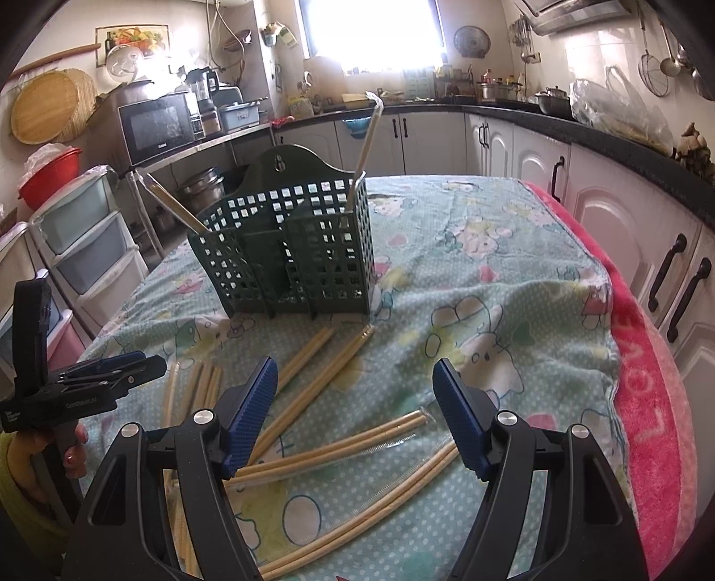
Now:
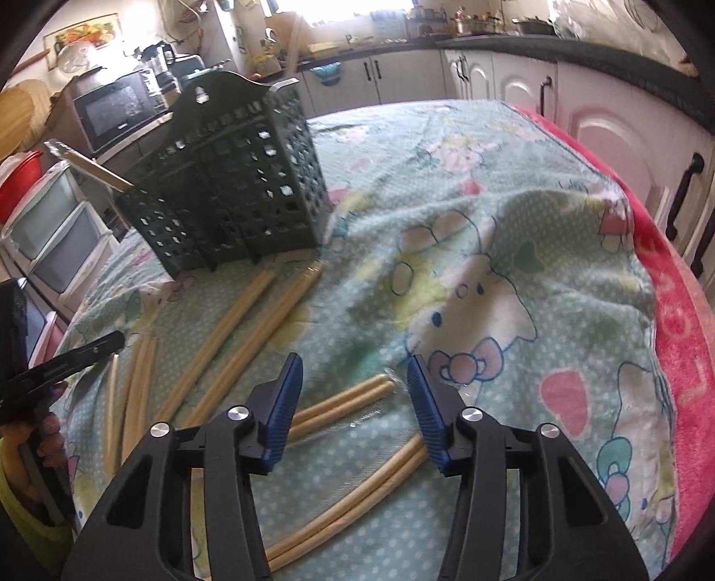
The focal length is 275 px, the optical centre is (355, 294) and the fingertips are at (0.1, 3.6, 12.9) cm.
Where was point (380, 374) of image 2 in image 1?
[416, 410]
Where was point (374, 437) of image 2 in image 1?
[412, 451]
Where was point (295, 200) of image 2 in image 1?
[358, 276]
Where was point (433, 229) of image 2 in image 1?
[457, 310]
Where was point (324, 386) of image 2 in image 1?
[378, 416]
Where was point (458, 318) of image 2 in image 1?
[471, 376]
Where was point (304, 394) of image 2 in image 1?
[363, 421]
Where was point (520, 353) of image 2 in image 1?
[511, 401]
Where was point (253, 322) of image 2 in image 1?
[317, 366]
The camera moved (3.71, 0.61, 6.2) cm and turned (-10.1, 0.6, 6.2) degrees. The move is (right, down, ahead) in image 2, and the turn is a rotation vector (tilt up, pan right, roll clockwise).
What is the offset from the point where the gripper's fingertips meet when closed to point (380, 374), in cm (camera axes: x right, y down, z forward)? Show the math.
In image 1: (416, 410)
Lens distortion: too large to triangulate
Estimated depth ~ 13.2 cm
Right of the camera ~ 1.2 cm
Down from the camera ~ 4.0 cm
From the fingertips = (right, down, depth) - fingertips = (1.2, 4.0, 13.2) - (0.1, 3.6, 12.9) = (1.1, 0.4, 0.3) cm
Between the fingers? yes
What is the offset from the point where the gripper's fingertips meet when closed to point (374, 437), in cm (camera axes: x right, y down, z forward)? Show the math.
In image 1: (412, 451)
Lens distortion: too large to triangulate
Estimated depth ~ 11.1 cm
Right of the camera ~ 0.8 cm
Down from the camera ~ 6.4 cm
From the fingertips = (right, down, depth) - fingertips = (0.8, 6.4, 11.1) - (0.1, 3.6, 12.9) = (0.7, 2.8, -1.8) cm
Between the fingers? no
